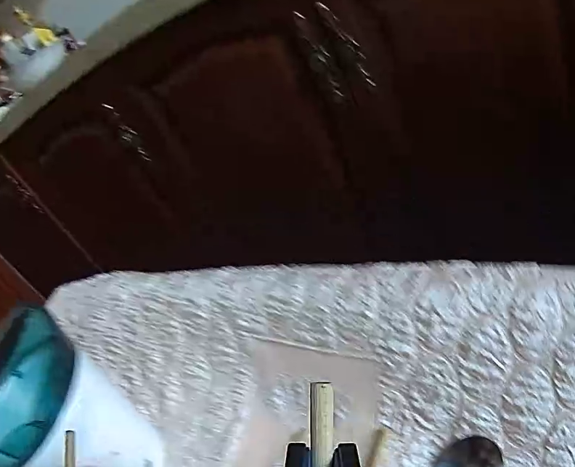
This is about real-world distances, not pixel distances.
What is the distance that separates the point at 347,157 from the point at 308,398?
1.742ft

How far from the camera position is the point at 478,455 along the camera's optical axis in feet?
0.659

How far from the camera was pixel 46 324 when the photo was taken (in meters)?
0.267

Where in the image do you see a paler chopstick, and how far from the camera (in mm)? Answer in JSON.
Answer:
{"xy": [321, 418], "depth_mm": 107}

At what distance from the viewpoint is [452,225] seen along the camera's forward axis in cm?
77.1

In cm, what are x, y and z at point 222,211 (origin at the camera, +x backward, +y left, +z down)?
(-90.7, 13.1, -4.7)

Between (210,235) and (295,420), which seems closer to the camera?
(295,420)

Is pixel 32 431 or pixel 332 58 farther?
pixel 332 58

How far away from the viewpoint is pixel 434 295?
0.806ft

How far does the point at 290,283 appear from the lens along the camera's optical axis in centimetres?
30.7

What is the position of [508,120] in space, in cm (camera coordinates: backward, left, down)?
(-60.5, -32.3, -18.8)

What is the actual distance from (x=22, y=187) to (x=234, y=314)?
92.6cm

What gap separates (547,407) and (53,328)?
0.987 feet

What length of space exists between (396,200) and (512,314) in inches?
22.40

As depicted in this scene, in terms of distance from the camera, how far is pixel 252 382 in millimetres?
304

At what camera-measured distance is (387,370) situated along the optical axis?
0.819 ft

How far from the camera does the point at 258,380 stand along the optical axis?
301 millimetres

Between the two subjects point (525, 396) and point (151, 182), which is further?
point (151, 182)
